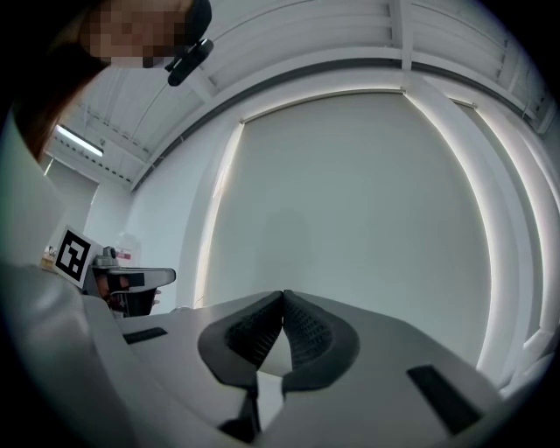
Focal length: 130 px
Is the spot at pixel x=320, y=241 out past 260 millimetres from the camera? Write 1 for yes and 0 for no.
1
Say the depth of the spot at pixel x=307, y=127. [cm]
83
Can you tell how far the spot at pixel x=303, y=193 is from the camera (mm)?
657
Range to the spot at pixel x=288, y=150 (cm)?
81
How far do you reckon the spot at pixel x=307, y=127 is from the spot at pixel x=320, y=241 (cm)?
83
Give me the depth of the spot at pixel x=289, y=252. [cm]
58
